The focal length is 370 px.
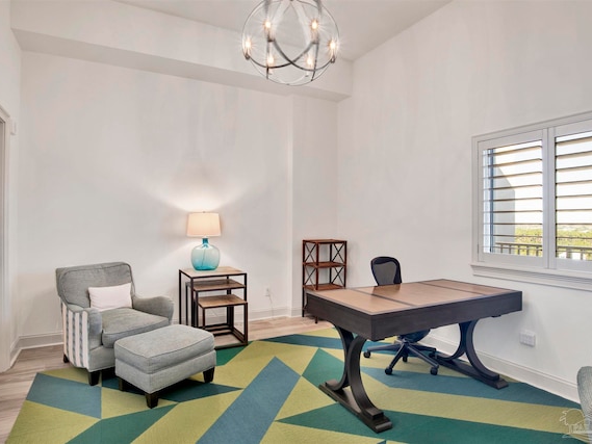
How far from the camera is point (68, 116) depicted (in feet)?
12.4

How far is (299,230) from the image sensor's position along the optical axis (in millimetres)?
5015

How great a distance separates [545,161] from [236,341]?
3.29m

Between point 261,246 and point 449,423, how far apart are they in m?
2.99

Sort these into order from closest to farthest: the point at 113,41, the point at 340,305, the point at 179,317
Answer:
the point at 340,305 < the point at 113,41 < the point at 179,317

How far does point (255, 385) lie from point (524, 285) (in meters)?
2.34

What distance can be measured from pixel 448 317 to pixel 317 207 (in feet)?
9.00

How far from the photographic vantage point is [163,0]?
3.61 metres

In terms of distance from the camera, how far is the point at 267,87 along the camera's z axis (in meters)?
4.71

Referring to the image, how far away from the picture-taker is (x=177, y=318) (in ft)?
14.0

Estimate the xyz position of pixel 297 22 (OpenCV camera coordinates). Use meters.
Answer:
(0.01, -2.18, 4.02)

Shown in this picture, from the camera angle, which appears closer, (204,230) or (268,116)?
(204,230)

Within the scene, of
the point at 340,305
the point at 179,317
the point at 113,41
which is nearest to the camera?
the point at 340,305

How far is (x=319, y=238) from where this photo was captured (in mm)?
5176

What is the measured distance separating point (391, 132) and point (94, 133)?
3339 millimetres

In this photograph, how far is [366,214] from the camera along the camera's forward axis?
4.78 metres

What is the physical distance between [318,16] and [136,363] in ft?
8.61

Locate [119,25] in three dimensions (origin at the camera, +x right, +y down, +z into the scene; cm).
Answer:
(-177, -196, 362)

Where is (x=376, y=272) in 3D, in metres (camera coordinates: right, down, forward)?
(0.77, 0.49, 3.57)

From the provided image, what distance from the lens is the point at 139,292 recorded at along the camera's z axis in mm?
4120

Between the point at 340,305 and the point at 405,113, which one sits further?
the point at 405,113

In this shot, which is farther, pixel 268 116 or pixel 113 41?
pixel 268 116

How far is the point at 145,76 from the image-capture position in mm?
4145
